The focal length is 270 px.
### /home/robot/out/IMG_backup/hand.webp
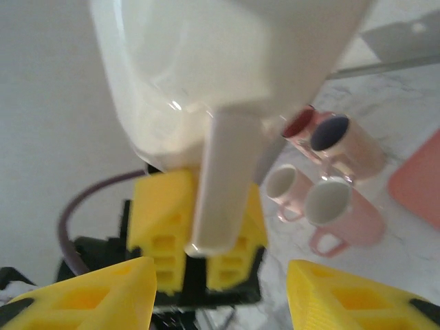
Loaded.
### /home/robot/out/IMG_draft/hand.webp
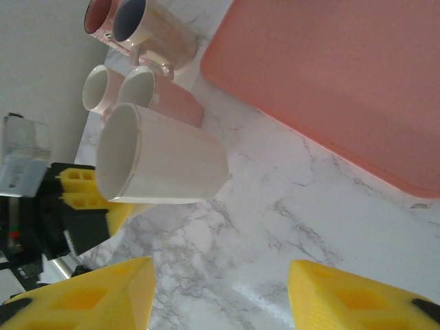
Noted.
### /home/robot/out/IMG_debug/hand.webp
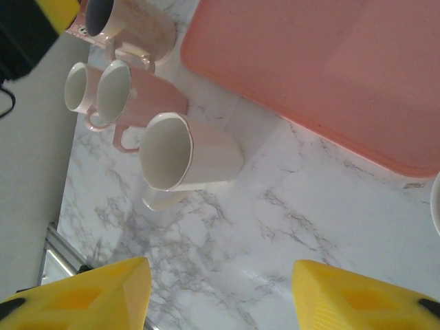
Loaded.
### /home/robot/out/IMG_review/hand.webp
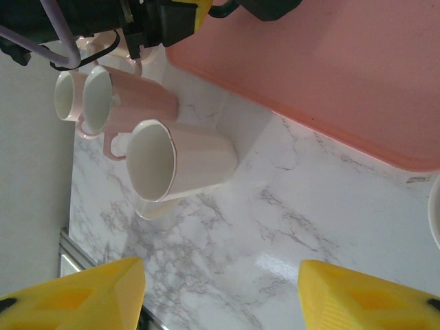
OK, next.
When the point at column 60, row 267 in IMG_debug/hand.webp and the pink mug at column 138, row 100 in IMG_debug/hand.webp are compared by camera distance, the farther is the point at column 60, row 267 in IMG_debug/hand.webp.
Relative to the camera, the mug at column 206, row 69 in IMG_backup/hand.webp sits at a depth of 7.1 cm.
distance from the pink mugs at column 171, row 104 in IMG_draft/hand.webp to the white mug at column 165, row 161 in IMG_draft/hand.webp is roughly 16.9 cm
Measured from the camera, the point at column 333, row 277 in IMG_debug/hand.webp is 7.5 cm away.
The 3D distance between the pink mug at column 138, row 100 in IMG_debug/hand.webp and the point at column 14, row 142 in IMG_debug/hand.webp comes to 45.1 cm.
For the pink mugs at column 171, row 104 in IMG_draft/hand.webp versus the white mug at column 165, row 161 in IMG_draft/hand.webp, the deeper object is the pink mugs.
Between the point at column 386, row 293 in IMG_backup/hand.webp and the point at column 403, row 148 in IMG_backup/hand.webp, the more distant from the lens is the point at column 403, row 148 in IMG_backup/hand.webp.
